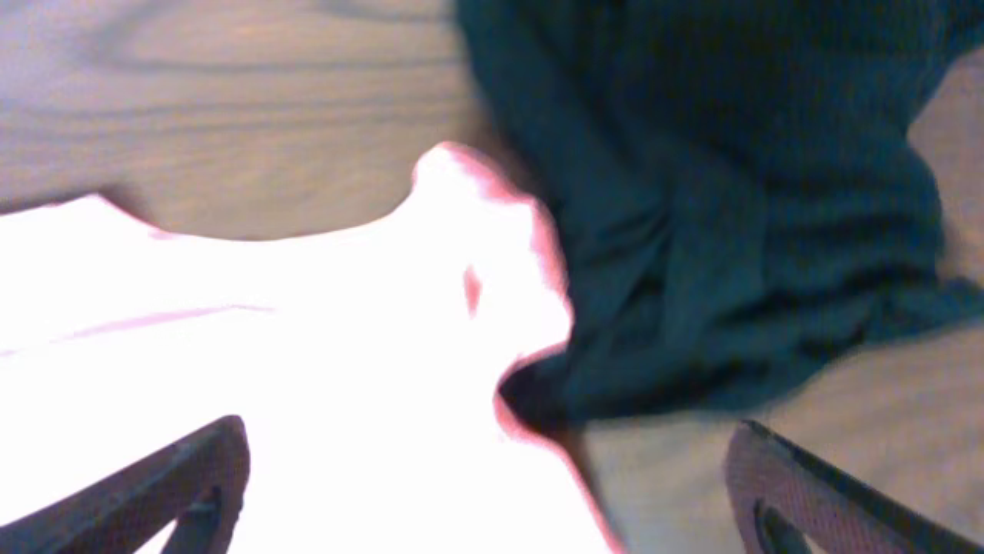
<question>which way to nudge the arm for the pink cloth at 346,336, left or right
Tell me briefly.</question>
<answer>Measured against the claw, the pink cloth at 346,336 lies left.</answer>
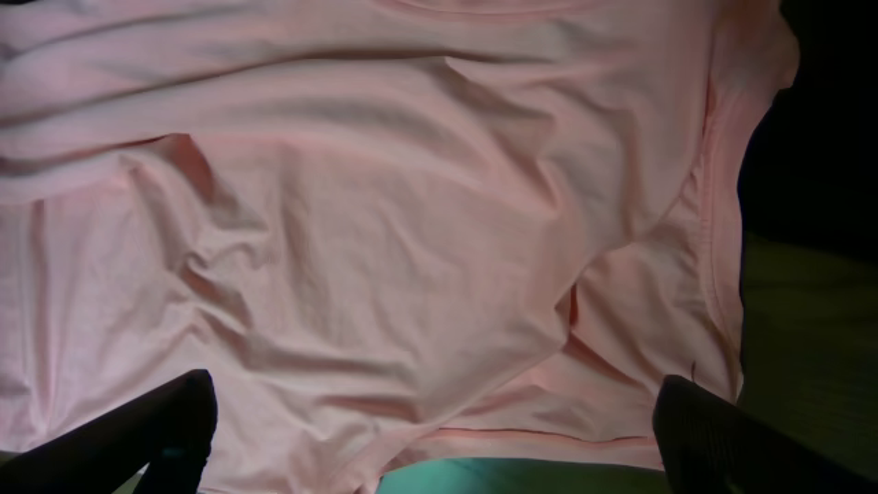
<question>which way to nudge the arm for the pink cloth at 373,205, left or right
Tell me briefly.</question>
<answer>Measured against the claw, the pink cloth at 373,205 lies left.</answer>
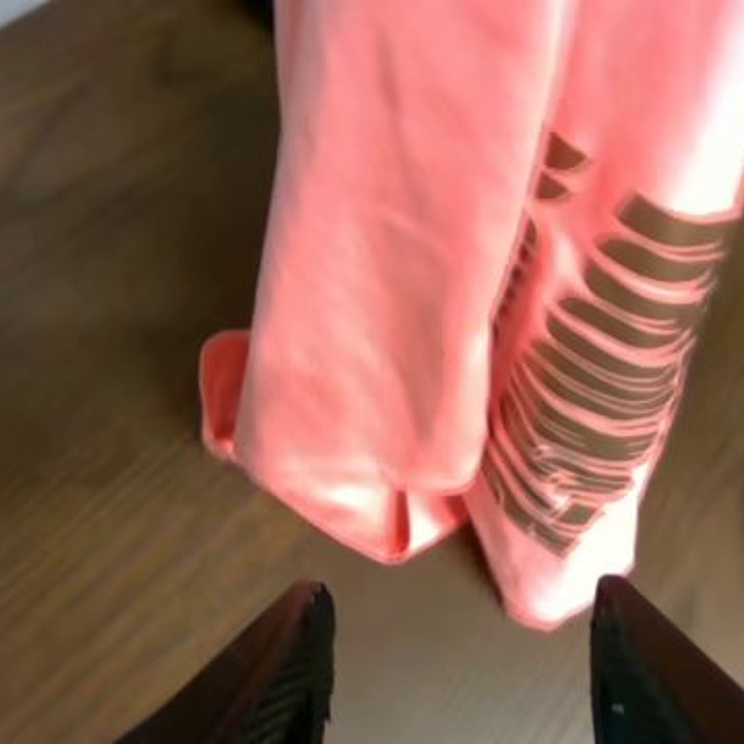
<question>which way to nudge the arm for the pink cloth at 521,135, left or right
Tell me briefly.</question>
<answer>Measured against the claw, the pink cloth at 521,135 lies right.</answer>
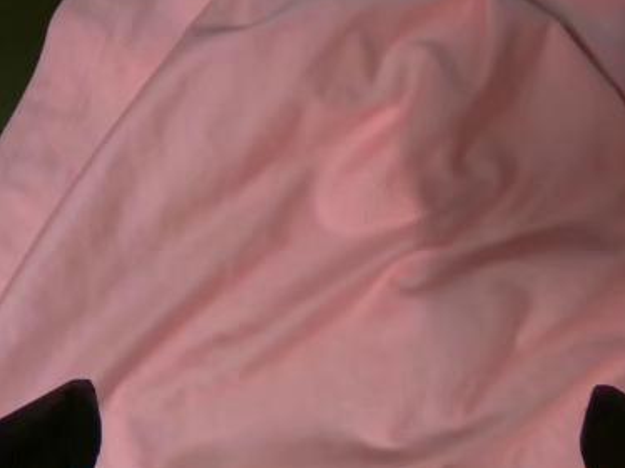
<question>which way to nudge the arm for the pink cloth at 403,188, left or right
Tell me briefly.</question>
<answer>Measured against the claw, the pink cloth at 403,188 lies right.</answer>
